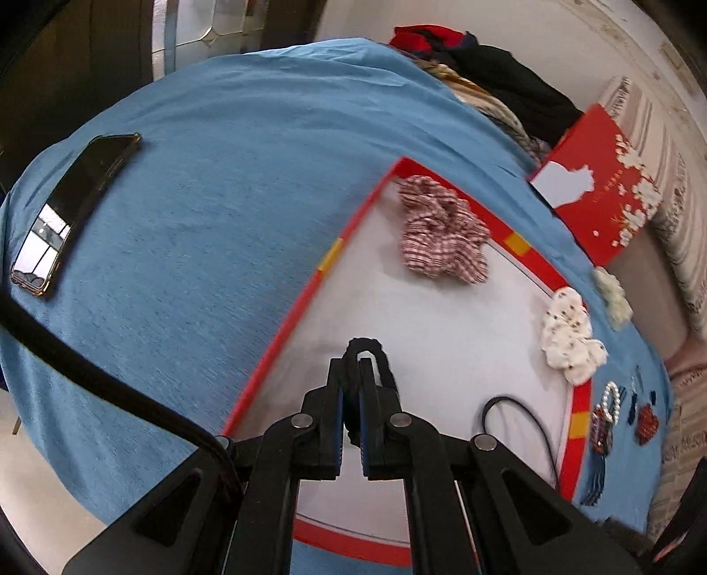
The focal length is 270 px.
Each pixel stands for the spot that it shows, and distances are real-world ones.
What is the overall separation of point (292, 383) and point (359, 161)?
0.631 feet

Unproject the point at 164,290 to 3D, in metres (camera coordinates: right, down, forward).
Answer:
(-0.103, -0.003, 0.124)

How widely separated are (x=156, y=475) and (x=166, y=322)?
8.1 centimetres

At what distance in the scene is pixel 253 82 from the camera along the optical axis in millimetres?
236

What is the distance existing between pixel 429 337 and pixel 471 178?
0.23m

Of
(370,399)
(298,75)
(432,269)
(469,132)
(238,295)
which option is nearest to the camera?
(370,399)

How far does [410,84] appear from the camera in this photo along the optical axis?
35.0cm

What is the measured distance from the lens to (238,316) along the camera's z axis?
0.438 ft

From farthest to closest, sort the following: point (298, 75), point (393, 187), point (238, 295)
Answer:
point (298, 75) → point (393, 187) → point (238, 295)

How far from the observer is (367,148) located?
0.23 metres

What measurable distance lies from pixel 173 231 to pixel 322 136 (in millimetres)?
160

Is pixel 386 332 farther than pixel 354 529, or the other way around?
pixel 386 332

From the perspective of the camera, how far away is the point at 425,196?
7.09 inches

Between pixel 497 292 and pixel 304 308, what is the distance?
0.16m

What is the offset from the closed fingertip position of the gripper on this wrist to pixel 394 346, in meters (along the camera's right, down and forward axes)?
(0.024, -0.006, 0.019)

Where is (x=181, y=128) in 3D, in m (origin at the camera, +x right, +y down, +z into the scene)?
(-0.154, -0.150, 0.174)

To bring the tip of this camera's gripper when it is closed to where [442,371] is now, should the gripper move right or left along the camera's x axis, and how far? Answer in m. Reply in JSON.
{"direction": "right", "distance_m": 0.055}

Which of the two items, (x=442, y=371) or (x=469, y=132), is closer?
(x=442, y=371)

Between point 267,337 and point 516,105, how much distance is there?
2.152 feet

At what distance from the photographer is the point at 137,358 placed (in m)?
0.10

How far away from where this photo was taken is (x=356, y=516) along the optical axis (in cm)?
10.3

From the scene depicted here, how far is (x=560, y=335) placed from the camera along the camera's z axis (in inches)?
7.31

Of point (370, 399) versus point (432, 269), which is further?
point (432, 269)

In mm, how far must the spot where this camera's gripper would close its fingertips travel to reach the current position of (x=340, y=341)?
15

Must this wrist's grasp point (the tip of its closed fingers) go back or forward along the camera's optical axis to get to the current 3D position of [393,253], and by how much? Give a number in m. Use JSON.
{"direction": "forward", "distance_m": 0.049}

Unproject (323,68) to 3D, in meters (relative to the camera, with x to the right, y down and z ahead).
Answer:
(-0.043, -0.343, 0.302)

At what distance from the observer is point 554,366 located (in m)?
0.18
